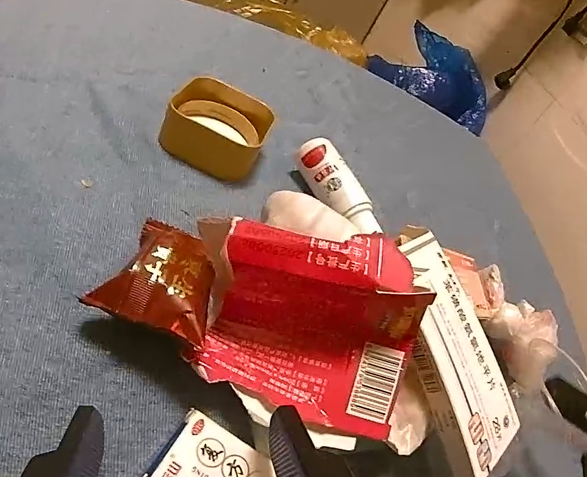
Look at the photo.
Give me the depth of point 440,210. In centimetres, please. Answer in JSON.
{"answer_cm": 38.6}
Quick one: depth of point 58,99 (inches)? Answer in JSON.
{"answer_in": 9.4}
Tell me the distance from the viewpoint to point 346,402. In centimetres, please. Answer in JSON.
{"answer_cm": 15.5}
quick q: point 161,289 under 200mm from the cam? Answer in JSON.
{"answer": true}
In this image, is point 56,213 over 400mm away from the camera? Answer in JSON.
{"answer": false}
